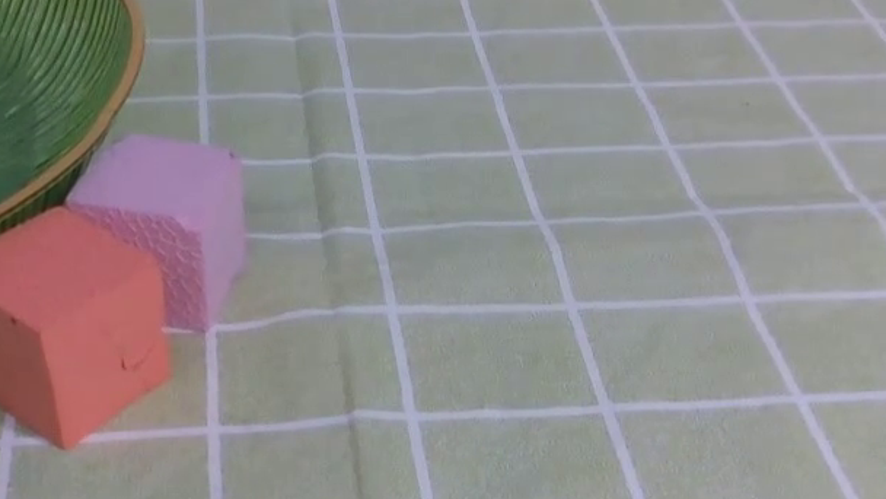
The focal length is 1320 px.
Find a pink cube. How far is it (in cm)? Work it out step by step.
Location: (165, 222)
Edges: (117, 141), (236, 280)
Span in pixels = √((236 − 117)² + (280 − 141)²) = 183 px
True span ≈ 4.9 cm
Distance from the camera = focal length × true span / span in pixels = 1320 × 4.9 / 183 = 35.3 cm
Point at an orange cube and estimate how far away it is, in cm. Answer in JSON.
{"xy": [59, 318], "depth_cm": 30.7}
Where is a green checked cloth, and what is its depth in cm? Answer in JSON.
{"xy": [554, 314], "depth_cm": 37.7}
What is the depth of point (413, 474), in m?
0.327
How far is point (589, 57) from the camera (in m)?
0.494
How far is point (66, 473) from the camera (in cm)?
32.4
